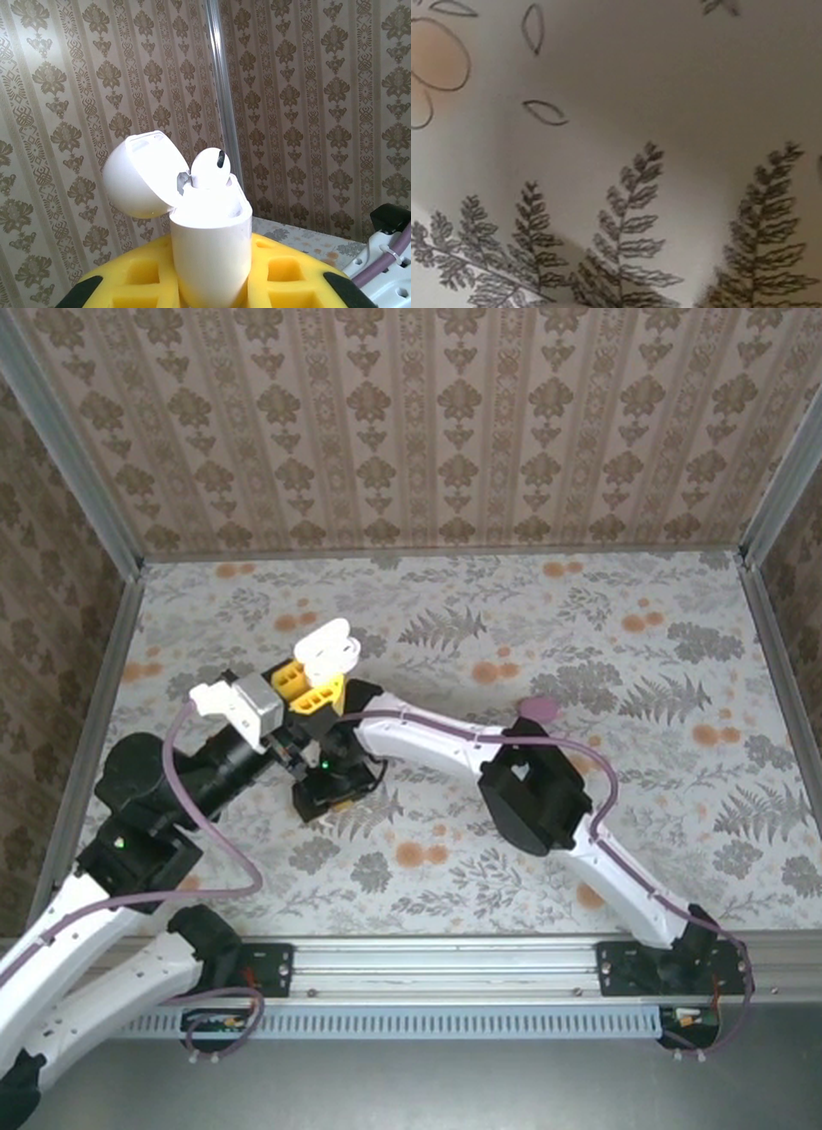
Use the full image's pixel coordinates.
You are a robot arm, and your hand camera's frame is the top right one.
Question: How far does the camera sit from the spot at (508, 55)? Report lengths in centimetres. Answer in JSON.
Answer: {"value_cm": 8.6}

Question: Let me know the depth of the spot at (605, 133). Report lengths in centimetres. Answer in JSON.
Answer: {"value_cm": 8.7}

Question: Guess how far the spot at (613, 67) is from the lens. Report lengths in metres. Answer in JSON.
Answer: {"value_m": 0.082}

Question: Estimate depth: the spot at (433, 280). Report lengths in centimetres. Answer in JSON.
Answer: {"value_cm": 11.2}

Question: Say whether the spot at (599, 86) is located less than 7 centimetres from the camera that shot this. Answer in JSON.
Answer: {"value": false}

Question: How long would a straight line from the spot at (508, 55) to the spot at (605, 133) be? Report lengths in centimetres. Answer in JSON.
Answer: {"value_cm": 1.8}

